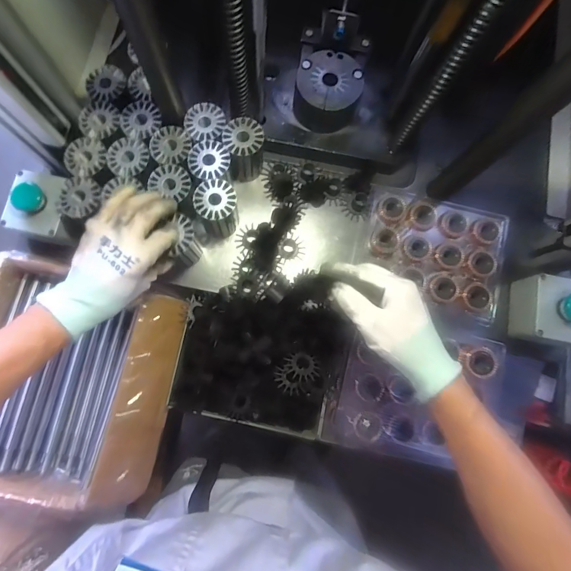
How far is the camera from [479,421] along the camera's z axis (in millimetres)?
357

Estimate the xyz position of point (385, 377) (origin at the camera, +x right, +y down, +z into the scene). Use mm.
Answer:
(129, 118, 523)

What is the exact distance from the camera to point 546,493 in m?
0.34

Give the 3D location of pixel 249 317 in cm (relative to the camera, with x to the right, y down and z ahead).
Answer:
(-5.0, 4.0, 51.0)

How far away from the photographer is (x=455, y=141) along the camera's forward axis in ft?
1.87

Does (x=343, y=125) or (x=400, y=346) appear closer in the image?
(x=400, y=346)

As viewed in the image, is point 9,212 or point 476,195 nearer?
point 9,212

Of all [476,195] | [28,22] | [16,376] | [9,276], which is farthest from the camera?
[476,195]

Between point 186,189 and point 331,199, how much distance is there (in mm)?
210

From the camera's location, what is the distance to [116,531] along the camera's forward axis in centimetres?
38.3

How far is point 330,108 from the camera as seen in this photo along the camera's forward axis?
0.49 metres

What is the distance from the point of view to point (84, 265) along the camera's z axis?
0.40m

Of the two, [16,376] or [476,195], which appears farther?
[476,195]

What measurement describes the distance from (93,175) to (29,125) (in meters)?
0.09

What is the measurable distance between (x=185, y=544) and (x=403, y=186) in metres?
0.51

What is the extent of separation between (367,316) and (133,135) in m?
0.37

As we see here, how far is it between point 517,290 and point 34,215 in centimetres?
64.5

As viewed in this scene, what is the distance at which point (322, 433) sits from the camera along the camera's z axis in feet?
1.79

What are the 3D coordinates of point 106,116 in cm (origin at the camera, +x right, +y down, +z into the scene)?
(-23.6, -22.4, 48.3)

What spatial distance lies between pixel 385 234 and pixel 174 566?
429mm

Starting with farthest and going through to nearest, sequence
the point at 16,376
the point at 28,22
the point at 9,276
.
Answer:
the point at 9,276, the point at 28,22, the point at 16,376

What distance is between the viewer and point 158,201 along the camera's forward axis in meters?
0.42

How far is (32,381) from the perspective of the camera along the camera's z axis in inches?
20.40
